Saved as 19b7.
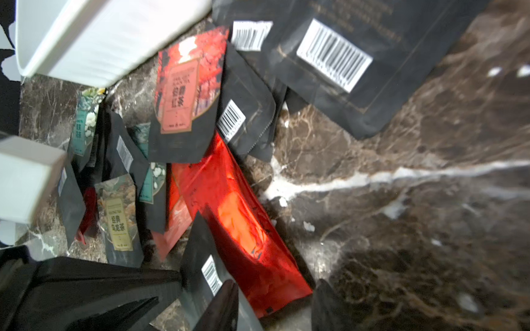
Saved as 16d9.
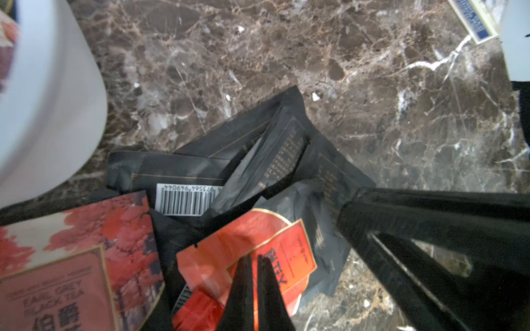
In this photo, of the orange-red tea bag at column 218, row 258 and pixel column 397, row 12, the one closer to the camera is the orange-red tea bag at column 218, row 258.
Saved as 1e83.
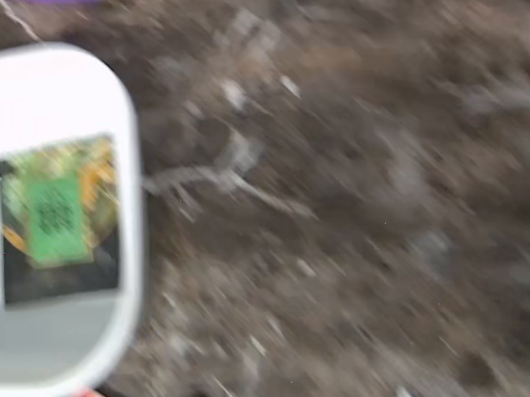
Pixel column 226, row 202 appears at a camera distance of 281 millimeters.
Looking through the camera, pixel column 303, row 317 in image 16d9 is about 129 millimeters away.
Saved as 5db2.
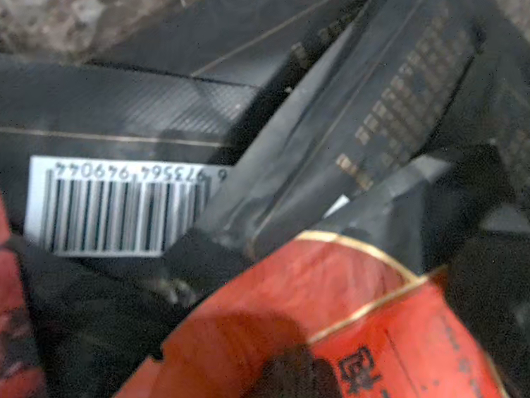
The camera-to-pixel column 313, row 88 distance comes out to 96 millimeters.
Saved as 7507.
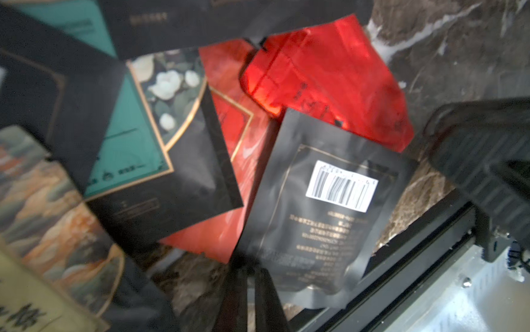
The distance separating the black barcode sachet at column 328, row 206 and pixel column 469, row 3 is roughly 161 millimeters.
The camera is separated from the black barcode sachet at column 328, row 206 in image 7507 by 97 millimeters.
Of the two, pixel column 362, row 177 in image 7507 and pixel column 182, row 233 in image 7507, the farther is pixel column 362, row 177 in image 7507.
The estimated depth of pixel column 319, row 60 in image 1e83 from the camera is 299 millimeters.
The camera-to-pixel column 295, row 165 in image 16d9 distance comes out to 126 millimeters.
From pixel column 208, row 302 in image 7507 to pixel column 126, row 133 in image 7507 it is 77 millimeters.
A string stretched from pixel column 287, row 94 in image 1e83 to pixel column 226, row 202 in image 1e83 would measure 68 millimeters.
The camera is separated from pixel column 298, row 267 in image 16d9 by 113 millimeters.
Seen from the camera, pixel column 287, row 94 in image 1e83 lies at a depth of 294 millimeters.
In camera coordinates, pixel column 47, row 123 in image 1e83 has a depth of 266 millimeters.
